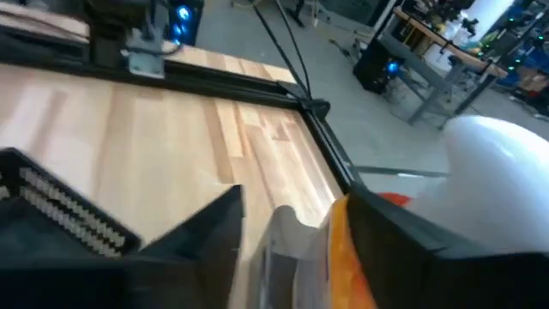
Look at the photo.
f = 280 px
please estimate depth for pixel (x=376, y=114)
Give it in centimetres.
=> 280.7
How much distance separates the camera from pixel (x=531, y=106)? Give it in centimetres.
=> 436.9
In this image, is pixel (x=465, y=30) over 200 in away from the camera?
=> no
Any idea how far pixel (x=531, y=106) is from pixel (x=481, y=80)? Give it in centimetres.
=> 231.9
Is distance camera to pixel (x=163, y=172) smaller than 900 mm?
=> yes
